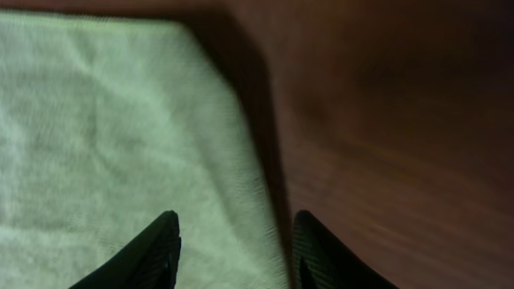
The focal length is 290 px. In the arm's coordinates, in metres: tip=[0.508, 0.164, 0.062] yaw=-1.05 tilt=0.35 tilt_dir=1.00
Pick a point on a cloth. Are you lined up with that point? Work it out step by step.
Cloth: pixel (101, 137)
Spot straight below the gripper: (254, 175)
Error right in the image ~ -0.097 m
Error up in the image ~ 0.019 m
Image right, in the arm's axes = (cos(yaw), sin(yaw)) = (cos(-1.05), sin(-1.05)) = (0.498, -0.867)
Image up, in the arm's axes = (-sin(yaw), cos(yaw)) = (0.867, 0.498)
Move = error right * image right + error up * image up = -0.097 * (0.498, -0.867) + 0.019 * (0.867, 0.498) = (-0.032, 0.094) m
Goal = tip + move = (0.508, 0.164) + (-0.032, 0.094) = (0.476, 0.258) m
Distance to move = sqrt((-0.032)**2 + 0.094**2) = 0.099 m
Lined up (within 0.02 m)? 0.099 >= 0.02, so no
